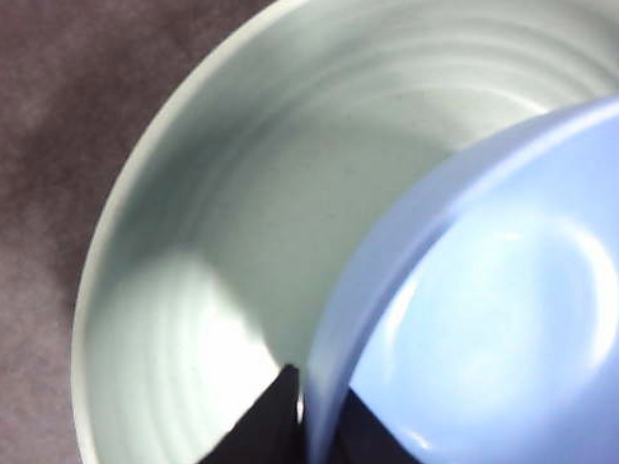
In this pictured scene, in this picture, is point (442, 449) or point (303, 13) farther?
point (442, 449)

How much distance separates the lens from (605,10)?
0.482 ft

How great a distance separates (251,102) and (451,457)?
10.7 cm

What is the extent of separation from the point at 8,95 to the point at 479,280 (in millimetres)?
125

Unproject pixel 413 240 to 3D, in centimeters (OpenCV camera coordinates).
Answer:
(1.5, 0.1, 8.6)

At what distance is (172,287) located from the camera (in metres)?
0.14

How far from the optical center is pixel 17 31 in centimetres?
13.6

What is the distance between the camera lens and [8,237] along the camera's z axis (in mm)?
142

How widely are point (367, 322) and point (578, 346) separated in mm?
99

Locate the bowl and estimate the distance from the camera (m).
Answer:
[529, 319], 0.156 m

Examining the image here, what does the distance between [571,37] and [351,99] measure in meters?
0.06

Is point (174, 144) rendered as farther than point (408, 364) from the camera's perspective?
No

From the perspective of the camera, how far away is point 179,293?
5.70 inches

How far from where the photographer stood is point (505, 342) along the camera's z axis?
15.6 cm

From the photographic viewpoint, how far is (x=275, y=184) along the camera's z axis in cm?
15.1

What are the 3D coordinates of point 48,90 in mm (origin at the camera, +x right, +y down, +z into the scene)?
(-62, -34, 139)

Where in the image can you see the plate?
(263, 191)

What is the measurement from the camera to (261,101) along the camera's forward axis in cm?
14.4
